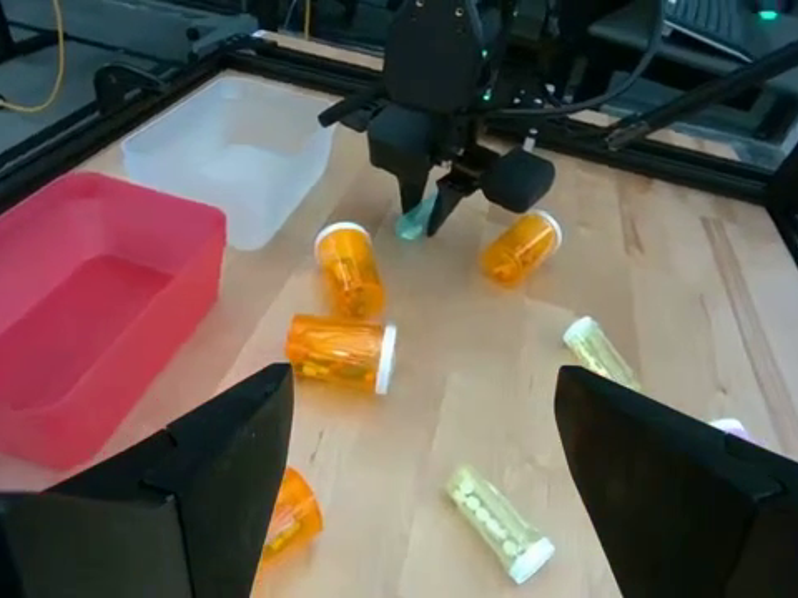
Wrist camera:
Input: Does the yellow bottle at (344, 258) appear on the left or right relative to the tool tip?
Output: left
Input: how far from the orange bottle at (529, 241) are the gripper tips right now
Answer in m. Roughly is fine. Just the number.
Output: 0.39
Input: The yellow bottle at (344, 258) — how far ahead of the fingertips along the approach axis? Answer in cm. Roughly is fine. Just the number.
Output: 31
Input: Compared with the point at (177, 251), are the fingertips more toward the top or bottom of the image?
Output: bottom
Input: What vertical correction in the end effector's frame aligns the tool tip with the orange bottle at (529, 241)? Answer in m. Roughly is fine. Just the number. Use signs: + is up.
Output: -0.05
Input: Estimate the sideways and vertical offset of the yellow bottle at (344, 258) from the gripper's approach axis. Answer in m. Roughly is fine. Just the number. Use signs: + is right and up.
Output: -0.03, -0.05
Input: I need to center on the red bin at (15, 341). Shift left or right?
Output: left
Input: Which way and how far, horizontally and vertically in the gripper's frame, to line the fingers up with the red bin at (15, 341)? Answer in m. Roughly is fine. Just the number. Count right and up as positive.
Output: -0.25, -0.09
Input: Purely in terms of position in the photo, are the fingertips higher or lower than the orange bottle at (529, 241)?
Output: lower
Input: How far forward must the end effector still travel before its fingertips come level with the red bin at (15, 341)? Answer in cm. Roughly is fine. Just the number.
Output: 22
